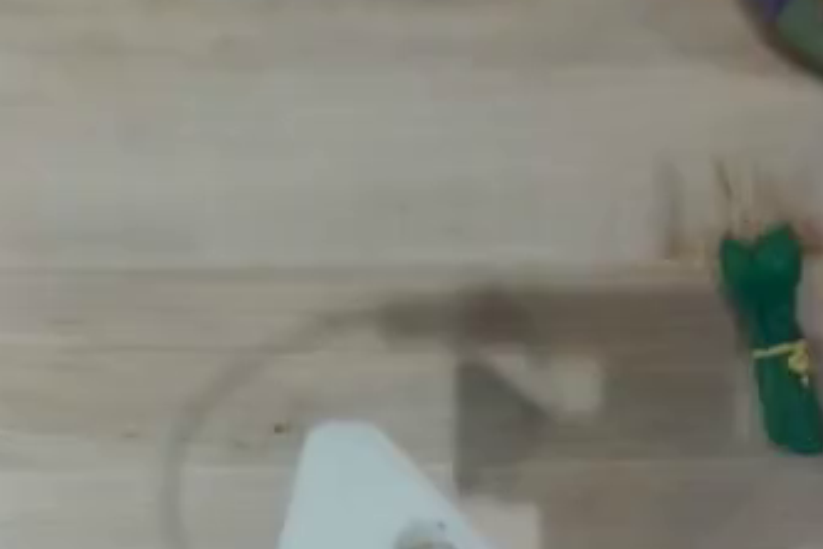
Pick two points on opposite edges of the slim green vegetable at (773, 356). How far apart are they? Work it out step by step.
True span ~ 9.8 cm
Edge pixels: (756, 234), (787, 451)
Span in pixels = sqrt((787 - 756)**2 + (451 - 234)**2) = 219 px
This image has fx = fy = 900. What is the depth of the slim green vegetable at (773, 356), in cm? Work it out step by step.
Distance from the camera = focal length * true span / span in pixels = 900 * 9.8 / 219 = 40.3 cm
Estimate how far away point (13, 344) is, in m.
0.422
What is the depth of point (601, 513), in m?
0.410
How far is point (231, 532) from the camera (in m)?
0.409
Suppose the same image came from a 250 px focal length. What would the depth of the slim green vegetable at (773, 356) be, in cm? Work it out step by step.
Distance from the camera = focal length * true span / span in pixels = 250 * 9.8 / 219 = 11.2 cm
